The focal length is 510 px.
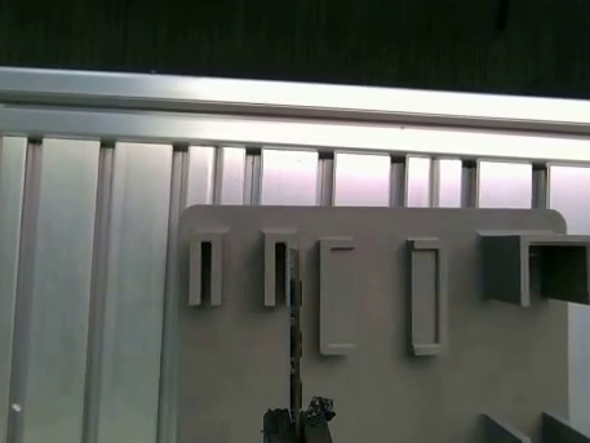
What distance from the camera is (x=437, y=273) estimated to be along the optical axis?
0.265m

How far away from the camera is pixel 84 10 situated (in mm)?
1048

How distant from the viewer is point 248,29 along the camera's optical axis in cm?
107.8

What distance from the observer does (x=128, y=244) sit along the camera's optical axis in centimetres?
26.7

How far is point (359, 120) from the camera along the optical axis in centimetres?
28.2

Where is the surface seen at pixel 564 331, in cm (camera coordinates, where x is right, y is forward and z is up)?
(14.3, 28.0, -5.8)

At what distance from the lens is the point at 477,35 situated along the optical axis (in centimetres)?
112.9

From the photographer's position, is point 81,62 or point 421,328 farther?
point 81,62

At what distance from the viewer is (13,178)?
0.865 ft

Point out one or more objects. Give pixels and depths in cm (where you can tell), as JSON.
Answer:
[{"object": "tray", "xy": [393, 416], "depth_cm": 26.9}, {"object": "ram", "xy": [295, 326]}]

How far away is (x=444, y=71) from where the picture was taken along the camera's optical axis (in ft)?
3.661

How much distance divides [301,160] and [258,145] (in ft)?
0.080

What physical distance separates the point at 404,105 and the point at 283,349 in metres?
0.146

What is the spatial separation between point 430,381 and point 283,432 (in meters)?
0.142

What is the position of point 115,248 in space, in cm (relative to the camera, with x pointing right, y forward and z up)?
(-9.5, 26.6, -1.4)

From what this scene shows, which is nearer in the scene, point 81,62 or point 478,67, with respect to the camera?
point 81,62

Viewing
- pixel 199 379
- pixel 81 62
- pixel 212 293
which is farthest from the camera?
pixel 81 62

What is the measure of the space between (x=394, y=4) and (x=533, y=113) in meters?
0.924
